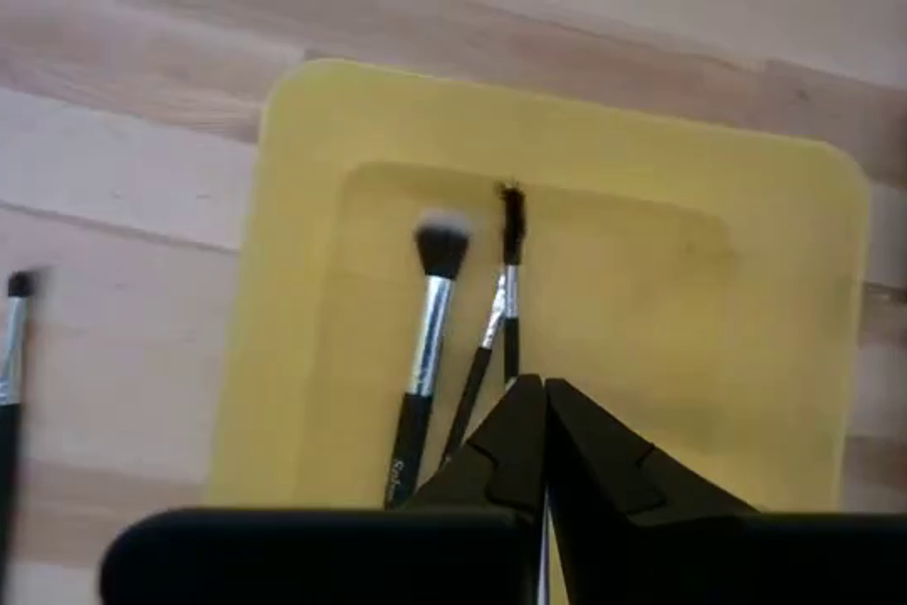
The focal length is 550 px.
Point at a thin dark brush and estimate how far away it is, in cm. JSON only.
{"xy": [511, 286], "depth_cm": 22.6}
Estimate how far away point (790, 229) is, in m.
0.241
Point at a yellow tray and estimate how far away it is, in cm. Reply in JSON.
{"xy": [744, 338], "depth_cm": 23.7}
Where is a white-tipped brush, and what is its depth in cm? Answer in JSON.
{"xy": [429, 320], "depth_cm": 22.3}
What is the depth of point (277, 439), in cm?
22.0
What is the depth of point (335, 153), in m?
0.225
